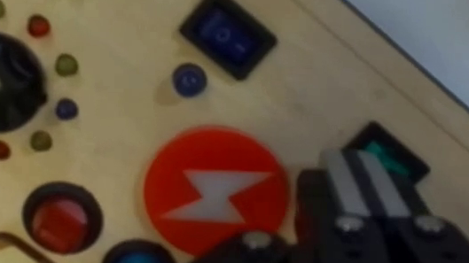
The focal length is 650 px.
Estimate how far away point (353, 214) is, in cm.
13.5
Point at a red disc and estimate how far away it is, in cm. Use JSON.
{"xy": [217, 191], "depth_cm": 17.4}
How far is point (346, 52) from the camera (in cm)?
16.3
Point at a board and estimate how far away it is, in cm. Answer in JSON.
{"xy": [178, 41], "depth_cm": 16.3}
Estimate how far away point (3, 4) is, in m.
0.162
